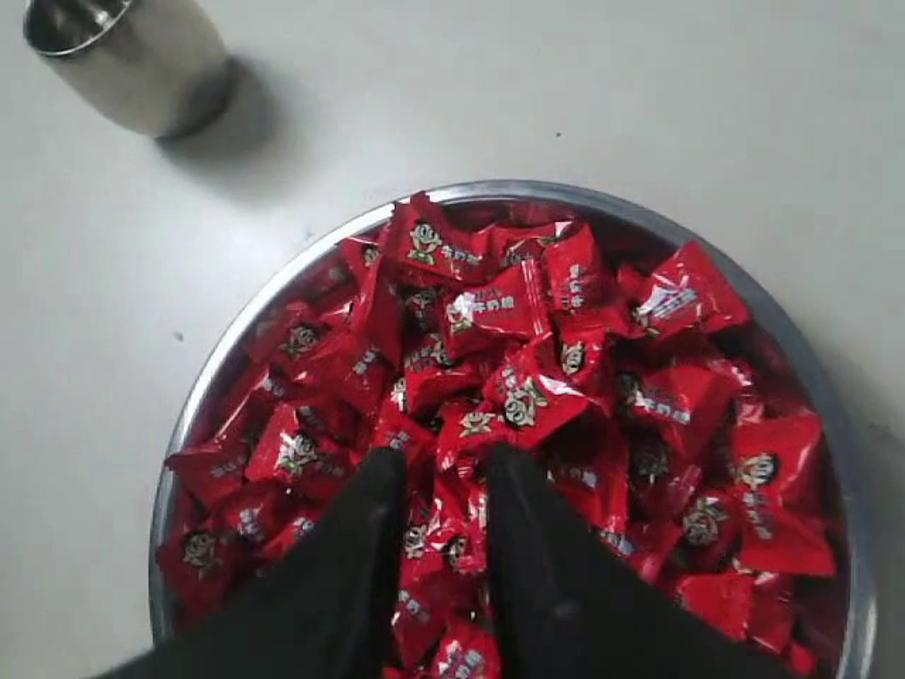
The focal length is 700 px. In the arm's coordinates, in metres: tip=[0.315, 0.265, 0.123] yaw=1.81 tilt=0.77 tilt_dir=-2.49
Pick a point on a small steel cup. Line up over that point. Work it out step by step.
Small steel cup: pixel (146, 60)
Going straight down, the gripper lands at: (583, 525)
Gap right in the image ≈ -0.178 m
Gap up in the image ≈ 0.199 m
Image right, in the arm's axes = (cos(yaw), sin(yaw)) = (cos(1.81), sin(1.81)) = (-0.237, 0.972)
Image up, in the arm's axes = (-sin(yaw), cos(yaw)) = (-0.972, -0.237)
Move = gap right · image right + gap up · image up = -0.178 · (-0.237, 0.972) + 0.199 · (-0.972, -0.237) = (-0.151, -0.220) m
Goal = tip + move = (0.315, 0.265) + (-0.151, -0.220) = (0.164, 0.045) m
Distance to move = √((-0.151)² + (-0.220)²) = 0.267 m
Lined up already (within 0.02 m)? 0.267 ≥ 0.02, so no
